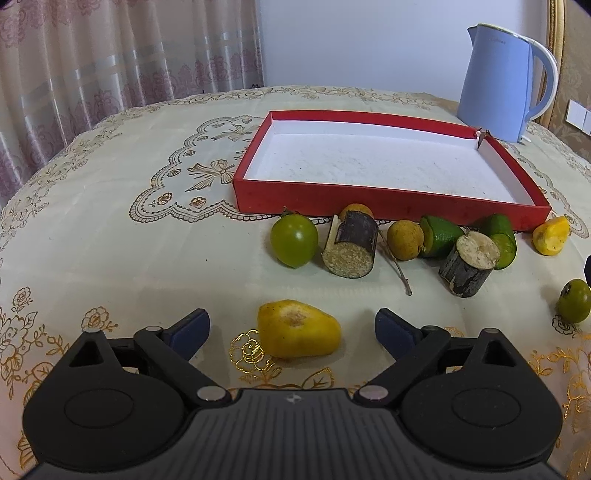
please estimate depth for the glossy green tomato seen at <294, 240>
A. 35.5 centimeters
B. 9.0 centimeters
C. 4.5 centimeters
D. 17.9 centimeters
D
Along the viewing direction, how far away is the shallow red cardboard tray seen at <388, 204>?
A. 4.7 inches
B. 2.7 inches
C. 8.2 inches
C
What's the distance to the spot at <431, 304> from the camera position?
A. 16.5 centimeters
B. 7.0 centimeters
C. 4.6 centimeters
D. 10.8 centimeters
A
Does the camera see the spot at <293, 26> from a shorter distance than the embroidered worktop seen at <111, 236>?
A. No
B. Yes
A
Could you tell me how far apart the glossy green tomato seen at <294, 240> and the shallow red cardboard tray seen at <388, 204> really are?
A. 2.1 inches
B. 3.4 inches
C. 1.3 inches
B
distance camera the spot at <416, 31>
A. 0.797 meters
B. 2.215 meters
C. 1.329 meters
A
